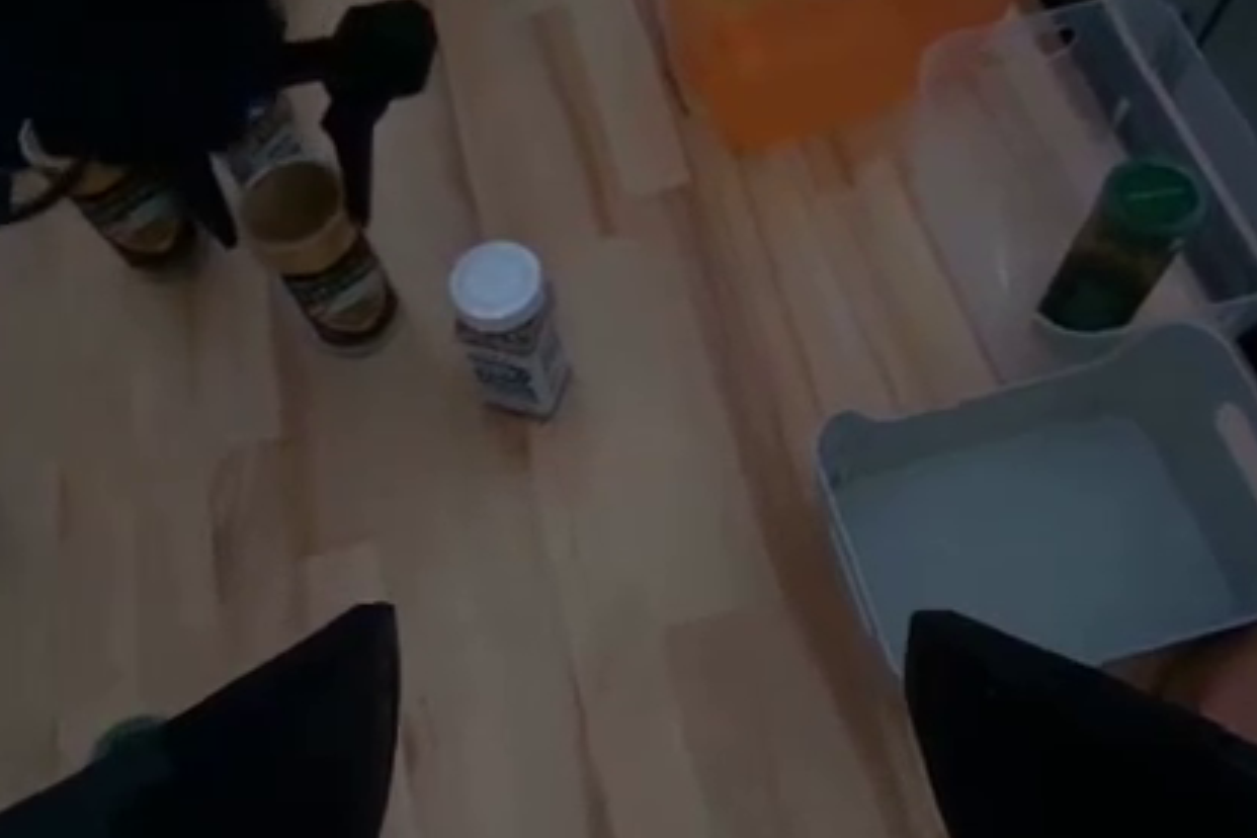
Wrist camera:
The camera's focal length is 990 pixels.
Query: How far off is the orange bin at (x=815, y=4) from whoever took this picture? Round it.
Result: ~66 cm.
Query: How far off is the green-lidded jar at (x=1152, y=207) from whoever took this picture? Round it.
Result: ~45 cm.
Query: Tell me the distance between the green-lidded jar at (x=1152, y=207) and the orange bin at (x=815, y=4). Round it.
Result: ~30 cm.
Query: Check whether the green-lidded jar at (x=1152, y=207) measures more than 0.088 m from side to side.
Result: No.
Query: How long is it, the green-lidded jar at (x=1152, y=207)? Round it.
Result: ~9 cm.
